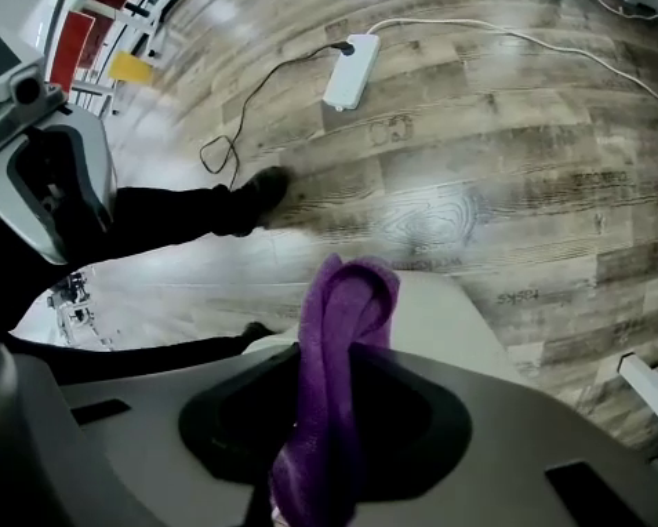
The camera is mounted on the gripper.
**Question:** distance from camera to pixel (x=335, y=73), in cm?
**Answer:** 41.6 cm

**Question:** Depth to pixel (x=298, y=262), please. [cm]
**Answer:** 59.8 cm

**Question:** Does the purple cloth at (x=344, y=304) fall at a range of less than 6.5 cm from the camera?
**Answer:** no

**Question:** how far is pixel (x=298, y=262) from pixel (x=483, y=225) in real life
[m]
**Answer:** 0.476 m

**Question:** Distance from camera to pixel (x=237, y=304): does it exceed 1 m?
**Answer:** no

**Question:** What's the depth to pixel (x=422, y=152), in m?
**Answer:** 0.409 m

